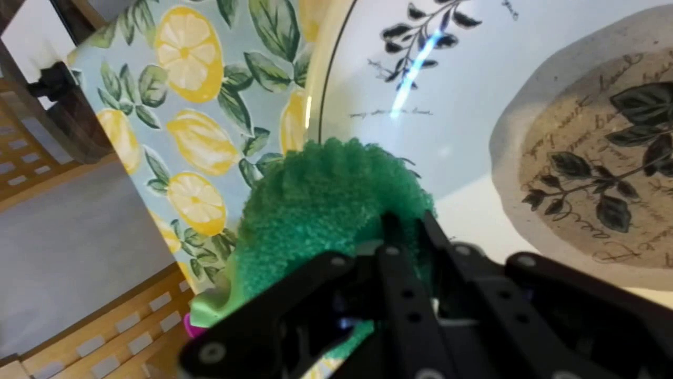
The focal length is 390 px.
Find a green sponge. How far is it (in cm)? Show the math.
Pixel: (321, 199)
Edge pixels: (238, 237), (416, 180)
Apparent size = √((416 - 238)² + (237 - 180)²) = 187 px
True size ≈ 7.8 cm
Distance from the camera = focal length · true size / apparent size = 390 · 7.8 / 187 = 16.3 cm
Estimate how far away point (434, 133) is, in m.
0.235
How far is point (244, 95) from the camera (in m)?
0.315
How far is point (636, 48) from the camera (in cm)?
17.9
